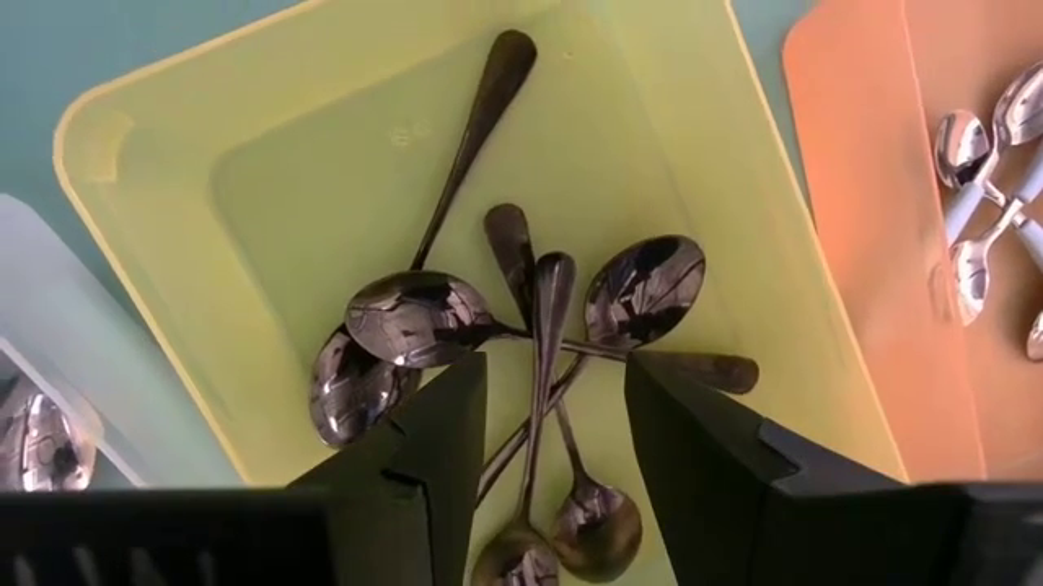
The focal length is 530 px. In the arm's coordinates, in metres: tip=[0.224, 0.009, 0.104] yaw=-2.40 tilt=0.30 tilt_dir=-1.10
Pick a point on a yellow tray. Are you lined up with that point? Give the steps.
Yellow tray: pixel (194, 179)
Going straight down, the gripper lands at: (525, 321)
Gap right in the picture ≈ -0.118 m
Gap up in the picture ≈ 0.053 m
Picture right, in the arm's axes = (cos(yaw), sin(yaw)) = (cos(-2.40), sin(-2.40)) = (-0.737, -0.675)
Picture up, in the arm's axes = (-sin(yaw), cos(yaw)) = (0.675, -0.737)
Move = gap right × picture right + gap up × picture up = -0.118 × (-0.737, -0.675) + 0.053 × (0.675, -0.737) = (0.123, 0.041) m
New position = tip + move = (0.224, 0.009) + (0.123, 0.041) = (0.347, 0.050) m
Length of the move = √(0.123² + 0.041²) = 0.130 m
Lined up (within 0.02 m)? 0.130 ≥ 0.02, so no
